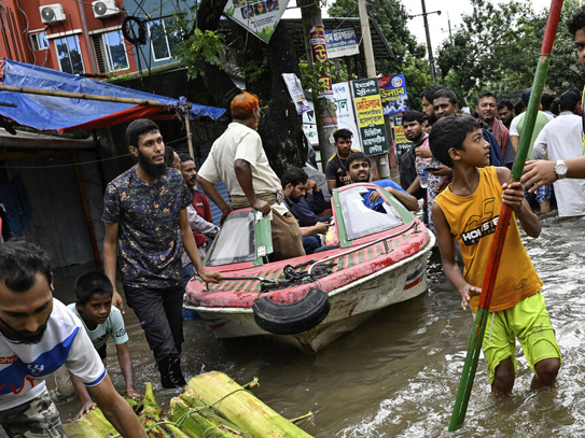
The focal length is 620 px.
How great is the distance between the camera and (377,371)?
4.96 meters

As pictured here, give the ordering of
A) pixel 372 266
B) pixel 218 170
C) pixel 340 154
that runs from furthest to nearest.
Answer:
1. pixel 340 154
2. pixel 218 170
3. pixel 372 266

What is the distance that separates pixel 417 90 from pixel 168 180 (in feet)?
95.7

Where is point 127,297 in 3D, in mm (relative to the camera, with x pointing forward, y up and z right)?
(4949, -632, -1325)

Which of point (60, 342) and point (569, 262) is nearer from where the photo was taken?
point (60, 342)

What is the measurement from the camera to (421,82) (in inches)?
1237

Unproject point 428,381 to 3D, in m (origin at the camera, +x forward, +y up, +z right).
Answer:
(4.56, -1.20, 1.01)

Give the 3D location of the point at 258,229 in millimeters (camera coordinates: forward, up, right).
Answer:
(6176, -108, -346)

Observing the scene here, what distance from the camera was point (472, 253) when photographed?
3.48 meters

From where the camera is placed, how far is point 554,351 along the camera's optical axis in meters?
3.28

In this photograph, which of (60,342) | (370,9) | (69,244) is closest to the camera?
(60,342)

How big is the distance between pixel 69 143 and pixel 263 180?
750 cm

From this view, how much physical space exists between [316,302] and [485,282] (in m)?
1.86

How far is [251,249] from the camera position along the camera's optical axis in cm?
615

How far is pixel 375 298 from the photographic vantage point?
18.0ft

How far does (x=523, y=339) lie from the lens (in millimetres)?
3352

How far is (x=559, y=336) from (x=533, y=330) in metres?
1.81

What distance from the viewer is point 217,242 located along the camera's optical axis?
21.3 ft

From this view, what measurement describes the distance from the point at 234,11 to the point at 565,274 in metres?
6.01

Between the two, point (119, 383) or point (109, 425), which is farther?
point (119, 383)

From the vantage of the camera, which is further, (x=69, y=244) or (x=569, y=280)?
(x=69, y=244)

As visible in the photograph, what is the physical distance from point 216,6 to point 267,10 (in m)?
1.14

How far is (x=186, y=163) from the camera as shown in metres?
6.92
